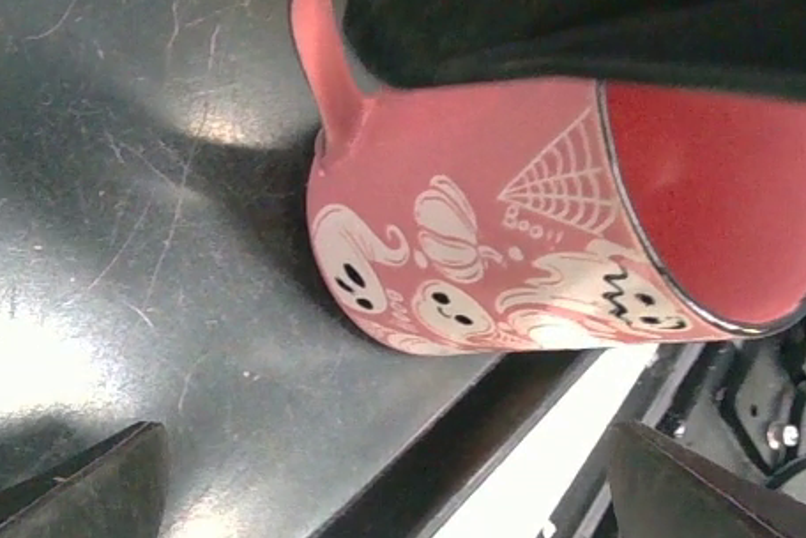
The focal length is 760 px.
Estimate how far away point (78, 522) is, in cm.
10.5
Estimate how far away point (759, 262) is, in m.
0.17
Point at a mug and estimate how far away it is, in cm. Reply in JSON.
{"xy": [547, 211], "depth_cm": 14.7}
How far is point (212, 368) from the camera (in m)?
0.21
